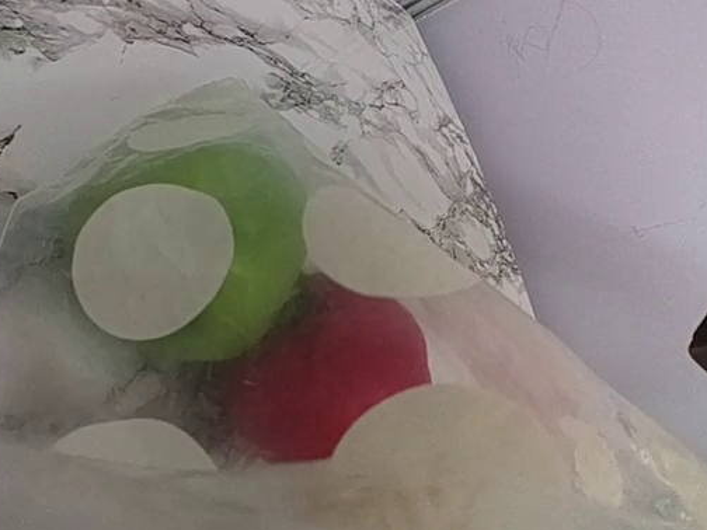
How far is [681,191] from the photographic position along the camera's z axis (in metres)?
0.536

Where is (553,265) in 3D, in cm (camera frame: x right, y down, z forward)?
(28.6, 0.0, 63.8)

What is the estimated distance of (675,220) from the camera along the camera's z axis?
544mm

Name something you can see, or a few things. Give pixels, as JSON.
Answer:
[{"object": "green fruit", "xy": [239, 265]}]

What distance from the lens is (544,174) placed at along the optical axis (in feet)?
2.066

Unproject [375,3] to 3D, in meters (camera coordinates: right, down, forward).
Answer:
(0.028, -0.324, 0.527)

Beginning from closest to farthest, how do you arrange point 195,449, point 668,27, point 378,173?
point 195,449
point 378,173
point 668,27

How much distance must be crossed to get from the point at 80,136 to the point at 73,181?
2.1 cm

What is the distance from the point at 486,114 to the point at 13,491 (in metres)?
0.696

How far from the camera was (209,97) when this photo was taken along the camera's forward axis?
8.99 inches

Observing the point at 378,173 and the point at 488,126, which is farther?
the point at 488,126

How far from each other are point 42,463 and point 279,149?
0.659 feet

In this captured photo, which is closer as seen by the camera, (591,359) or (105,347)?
(105,347)

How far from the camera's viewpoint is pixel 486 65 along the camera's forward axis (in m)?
0.651

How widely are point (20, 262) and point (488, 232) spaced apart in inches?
20.12

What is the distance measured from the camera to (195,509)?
0.141 meters

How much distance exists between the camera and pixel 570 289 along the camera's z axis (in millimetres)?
629

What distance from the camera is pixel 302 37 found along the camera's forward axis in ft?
1.103
